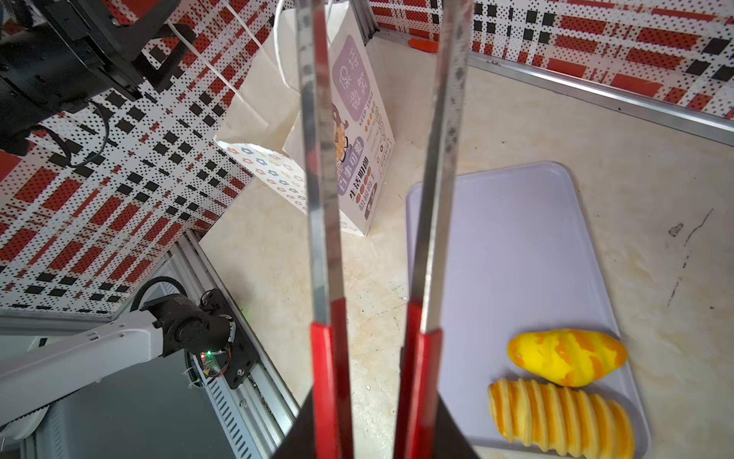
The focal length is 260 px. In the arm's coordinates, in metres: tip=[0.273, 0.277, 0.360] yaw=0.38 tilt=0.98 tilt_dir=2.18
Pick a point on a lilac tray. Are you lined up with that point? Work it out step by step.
Lilac tray: at (523, 281)
Spot straight below the gripper: (442, 366)
Offset right in the image ≈ 0.134 m
Offset up in the image ≈ 0.107 m
Image right, in the arm's axes = (cos(yaw), sin(yaw)) = (cos(0.38), sin(0.38)) = (0.929, 0.371)
Image up, in the arm's axes = (-sin(yaw), cos(yaw)) = (-0.371, 0.929)
Move = offset right × image right + offset up × image up = 0.134 × (0.929, 0.371) + 0.107 × (-0.371, 0.929) = (0.085, 0.149) m
Target = tip + move = (0.273, 0.277) + (0.085, 0.149) = (0.358, 0.426) m
Distance to move = √(0.085² + 0.149²) = 0.172 m
Lined up (within 0.02 m)? 0.172 ≥ 0.02, so no
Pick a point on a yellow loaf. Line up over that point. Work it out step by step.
Yellow loaf: at (549, 416)
Spot straight below the gripper: (442, 366)
Offset right in the image ≈ 0.118 m
Offset up in the image ≈ -0.049 m
Image right, in the arm's axes = (cos(yaw), sin(yaw)) = (cos(0.38), sin(0.38)) = (0.929, 0.371)
Image up, in the arm's axes = (-sin(yaw), cos(yaw)) = (-0.371, 0.929)
Move = offset right × image right + offset up × image up = 0.118 × (0.929, 0.371) + (-0.049) × (-0.371, 0.929) = (0.128, -0.002) m
Target = tip + move = (0.273, 0.277) + (0.128, -0.002) = (0.401, 0.275) m
Distance to move = √(0.128² + (-0.002)²) = 0.128 m
Lined up before moving (within 0.02 m)? 0.128 ≥ 0.02, so no
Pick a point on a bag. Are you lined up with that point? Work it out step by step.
Bag: at (261, 129)
Spot straight below the gripper: (442, 366)
Offset right in the image ≈ -0.198 m
Offset up in the image ≈ 0.281 m
Image right, in the arm's axes = (cos(yaw), sin(yaw)) = (cos(0.38), sin(0.38)) = (0.929, 0.371)
Image up, in the arm's axes = (-sin(yaw), cos(yaw)) = (-0.371, 0.929)
Move = offset right × image right + offset up × image up = -0.198 × (0.929, 0.371) + 0.281 × (-0.371, 0.929) = (-0.288, 0.188) m
Target = tip + move = (0.273, 0.277) + (-0.288, 0.188) = (-0.015, 0.465) m
Distance to move = √((-0.288)² + 0.188²) = 0.344 m
Lined up (within 0.02 m)? 0.344 ≥ 0.02, so no
